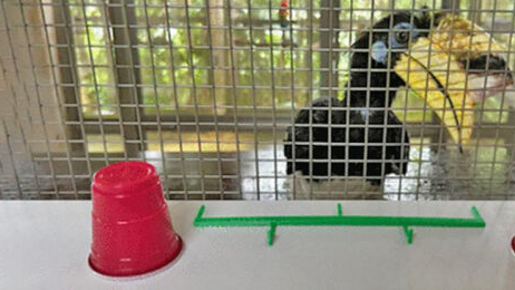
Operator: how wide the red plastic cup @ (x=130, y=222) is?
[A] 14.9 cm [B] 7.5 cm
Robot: [B]
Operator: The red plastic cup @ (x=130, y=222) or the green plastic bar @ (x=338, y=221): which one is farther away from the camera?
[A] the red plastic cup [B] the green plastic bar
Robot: [B]
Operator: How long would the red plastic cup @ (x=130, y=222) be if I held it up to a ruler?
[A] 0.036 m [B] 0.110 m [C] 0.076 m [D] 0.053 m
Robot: [B]
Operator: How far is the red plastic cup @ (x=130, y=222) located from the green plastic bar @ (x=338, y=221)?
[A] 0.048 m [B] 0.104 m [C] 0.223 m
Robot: [C]
